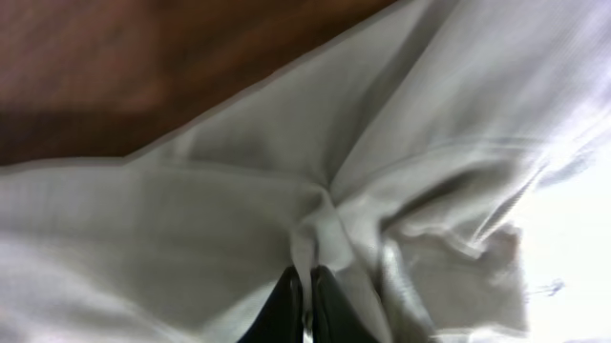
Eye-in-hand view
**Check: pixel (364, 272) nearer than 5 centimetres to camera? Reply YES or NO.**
NO

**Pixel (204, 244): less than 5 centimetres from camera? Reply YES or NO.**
NO

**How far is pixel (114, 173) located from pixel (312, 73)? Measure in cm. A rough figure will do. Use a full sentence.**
The Euclidean distance from pixel (114, 173) to pixel (312, 73) measures 8 centimetres.

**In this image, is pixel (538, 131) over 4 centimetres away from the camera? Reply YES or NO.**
YES

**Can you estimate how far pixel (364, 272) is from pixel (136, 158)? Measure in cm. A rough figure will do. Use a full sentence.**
The real-world distance between pixel (136, 158) and pixel (364, 272) is approximately 9 centimetres.

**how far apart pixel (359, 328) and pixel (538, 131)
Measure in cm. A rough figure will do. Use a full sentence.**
Going straight from pixel (359, 328) to pixel (538, 131) covers 8 centimetres.

